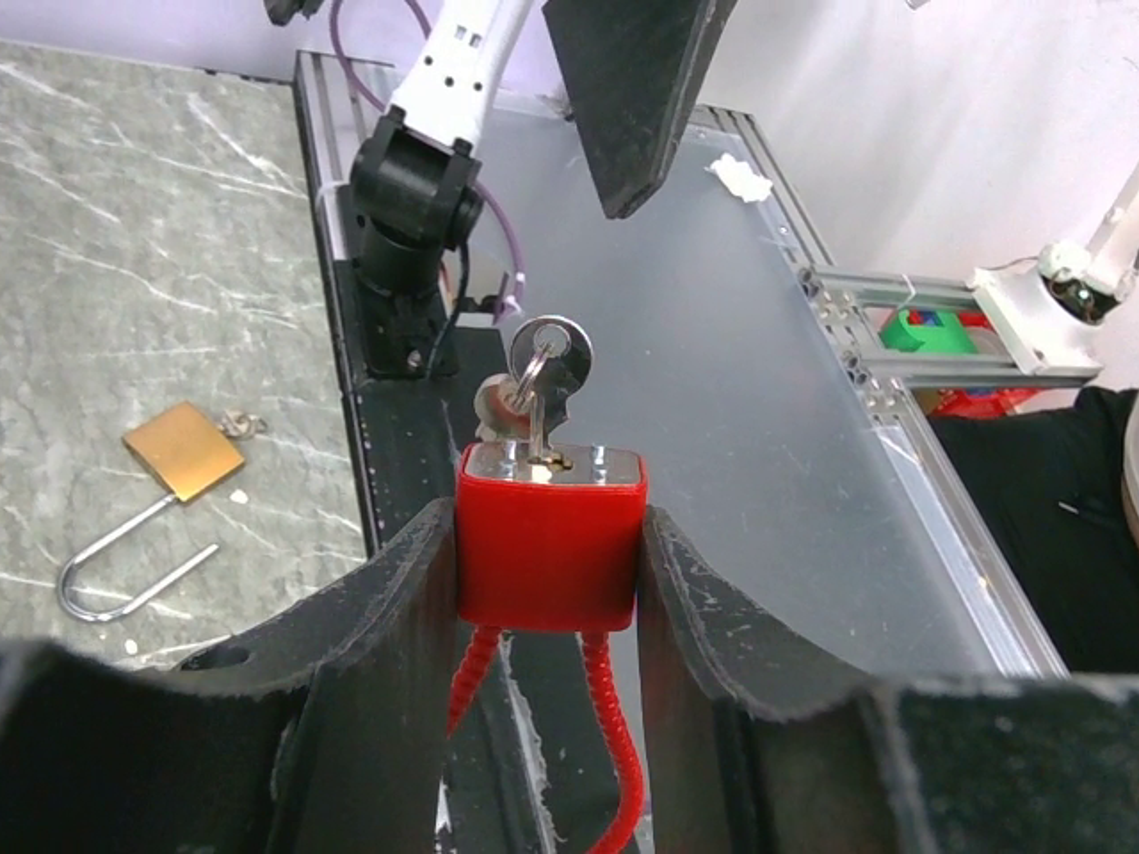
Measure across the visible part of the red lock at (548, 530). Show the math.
True size ≈ 3.3 cm
Edges: (541, 631), (555, 445)
Apparent size = √((555 − 541)² + (631 − 445)²) = 187 px
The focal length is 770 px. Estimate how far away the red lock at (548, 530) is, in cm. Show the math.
Depth = focal length × true size / apparent size = 770 × 3.3 / 187 = 13.6 cm
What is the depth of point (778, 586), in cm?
61.4
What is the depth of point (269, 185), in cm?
63.5
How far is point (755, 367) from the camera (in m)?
0.748
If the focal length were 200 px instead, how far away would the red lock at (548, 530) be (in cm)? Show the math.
Depth = focal length × true size / apparent size = 200 × 3.3 / 187 = 3.5 cm
